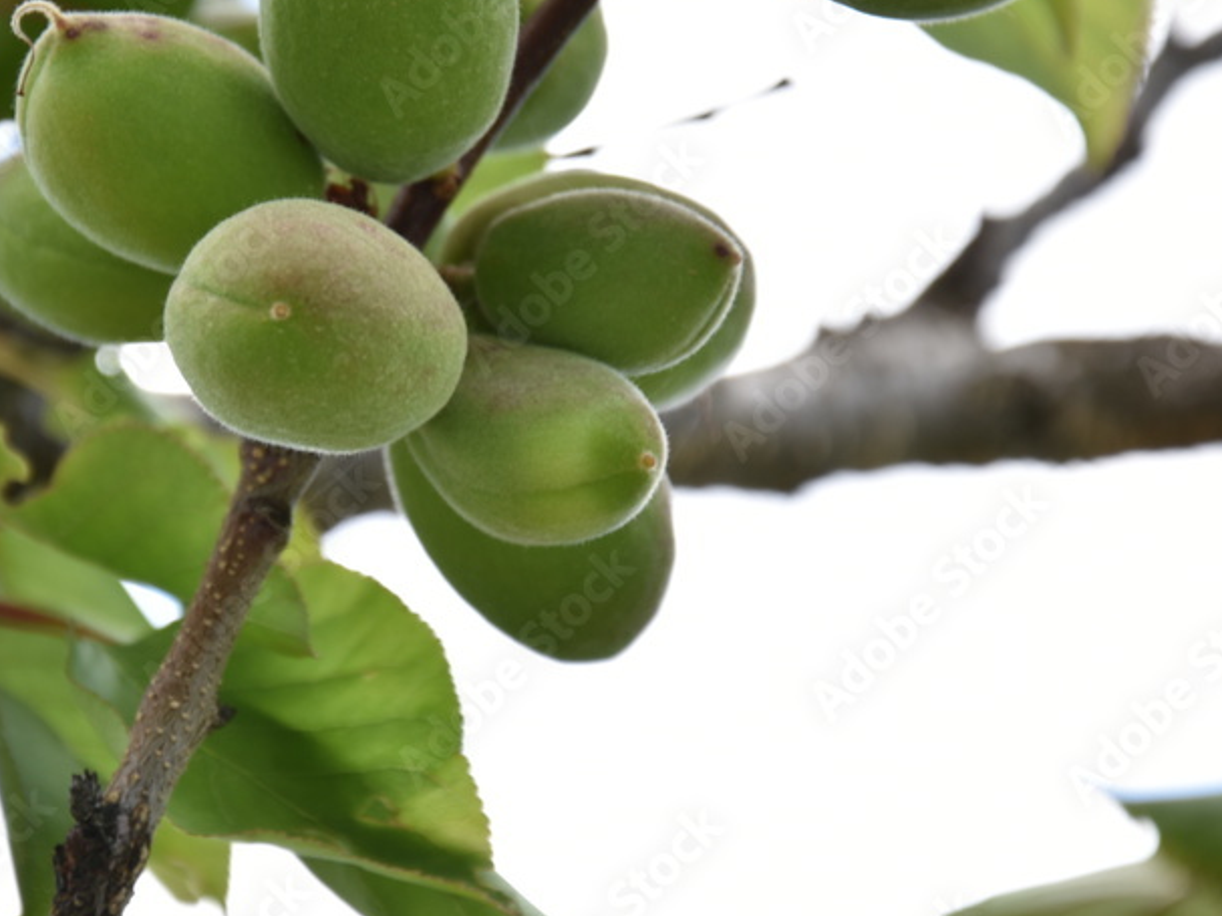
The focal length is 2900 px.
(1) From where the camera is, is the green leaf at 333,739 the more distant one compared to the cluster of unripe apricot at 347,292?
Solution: Yep
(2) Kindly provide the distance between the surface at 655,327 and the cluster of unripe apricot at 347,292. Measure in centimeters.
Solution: 5.3
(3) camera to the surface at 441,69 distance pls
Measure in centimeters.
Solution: 31.2
